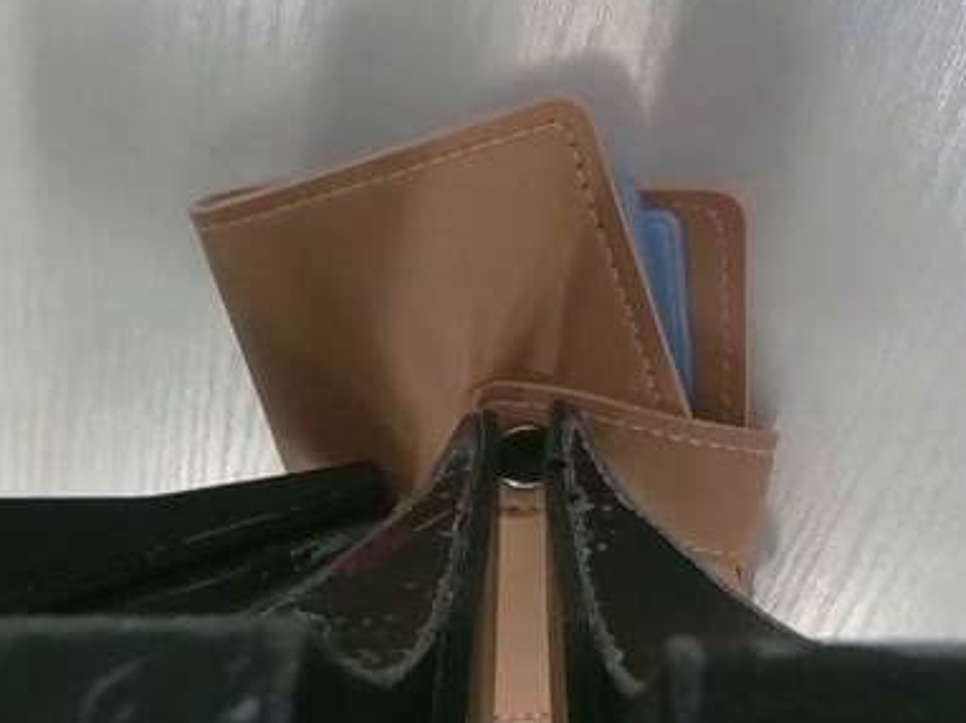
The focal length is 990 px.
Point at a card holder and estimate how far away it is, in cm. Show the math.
Pixel: (438, 276)
Opposite edges: (196, 225), (745, 366)
Size in the image = sqrt((745 - 196)**2 + (366 - 225)**2) = 567 px
Physical size ~ 8.5 cm
Distance = focal length * physical size / size in the image = 990 * 8.5 / 567 = 14.8 cm
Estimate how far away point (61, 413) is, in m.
0.191
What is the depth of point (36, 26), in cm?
15.2
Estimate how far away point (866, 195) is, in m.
0.131
